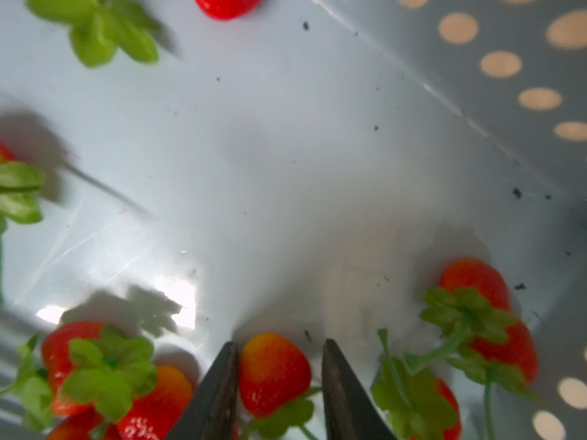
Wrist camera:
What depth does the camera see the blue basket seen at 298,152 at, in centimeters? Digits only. 8.7
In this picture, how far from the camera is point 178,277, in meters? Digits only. 0.087
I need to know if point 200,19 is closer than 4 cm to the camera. No
